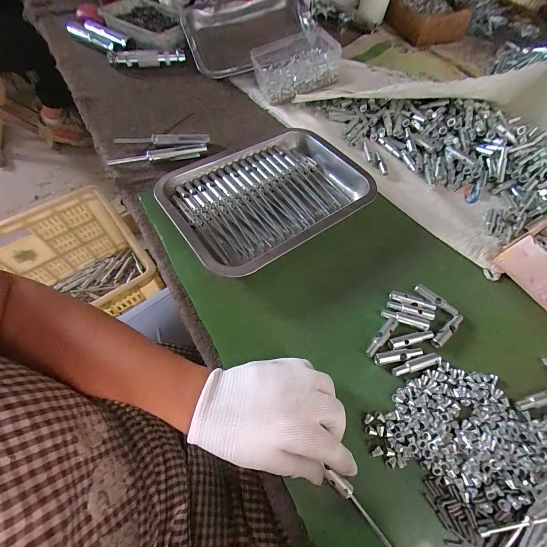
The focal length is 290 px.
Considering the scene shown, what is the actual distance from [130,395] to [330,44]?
2.081 feet

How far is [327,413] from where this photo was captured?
0.235 meters

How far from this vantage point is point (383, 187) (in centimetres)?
42.4

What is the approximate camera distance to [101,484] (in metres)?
0.217

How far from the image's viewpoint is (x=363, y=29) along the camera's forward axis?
2.319 feet

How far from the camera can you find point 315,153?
0.447 meters

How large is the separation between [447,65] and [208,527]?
0.933 meters

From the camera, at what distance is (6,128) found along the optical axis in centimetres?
118.1

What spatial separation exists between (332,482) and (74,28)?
89.1 cm

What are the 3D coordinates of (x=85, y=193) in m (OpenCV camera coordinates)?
(-0.511, -0.216, 0.782)

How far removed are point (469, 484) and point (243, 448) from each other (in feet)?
0.654

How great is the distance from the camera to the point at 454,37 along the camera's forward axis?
0.679 meters

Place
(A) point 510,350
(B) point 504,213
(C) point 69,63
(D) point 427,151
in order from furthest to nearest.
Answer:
1. (C) point 69,63
2. (D) point 427,151
3. (B) point 504,213
4. (A) point 510,350

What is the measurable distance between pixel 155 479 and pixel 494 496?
319mm

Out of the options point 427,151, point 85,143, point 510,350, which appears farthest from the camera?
point 85,143

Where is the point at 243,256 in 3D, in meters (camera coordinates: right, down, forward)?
(-0.037, -0.021, 0.351)

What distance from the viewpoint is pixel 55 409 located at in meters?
0.206

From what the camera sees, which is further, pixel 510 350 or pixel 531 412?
pixel 510 350

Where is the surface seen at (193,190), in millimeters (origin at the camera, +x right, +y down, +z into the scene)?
(-105, -110, 378)

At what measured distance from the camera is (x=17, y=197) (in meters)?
1.139

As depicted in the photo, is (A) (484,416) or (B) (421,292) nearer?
(A) (484,416)

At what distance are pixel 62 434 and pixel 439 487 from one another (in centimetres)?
30.2

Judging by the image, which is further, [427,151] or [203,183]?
[427,151]
